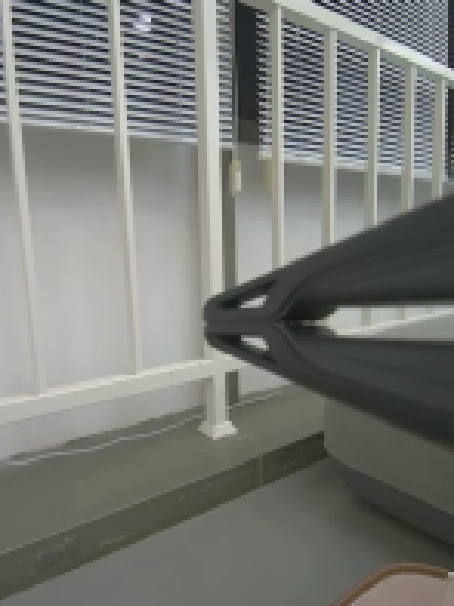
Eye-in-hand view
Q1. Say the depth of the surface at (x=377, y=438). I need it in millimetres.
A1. 651

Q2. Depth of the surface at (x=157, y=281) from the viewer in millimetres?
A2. 1069

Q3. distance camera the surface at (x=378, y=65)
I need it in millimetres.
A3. 1228

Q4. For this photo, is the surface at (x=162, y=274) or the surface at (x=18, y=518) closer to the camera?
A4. surface at (x=18, y=518)

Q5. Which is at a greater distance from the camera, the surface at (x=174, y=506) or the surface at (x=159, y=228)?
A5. surface at (x=159, y=228)

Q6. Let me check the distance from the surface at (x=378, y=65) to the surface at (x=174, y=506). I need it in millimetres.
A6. 1301

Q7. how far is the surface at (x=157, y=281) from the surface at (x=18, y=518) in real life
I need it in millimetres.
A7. 649

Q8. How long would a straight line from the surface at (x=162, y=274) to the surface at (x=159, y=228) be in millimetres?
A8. 120

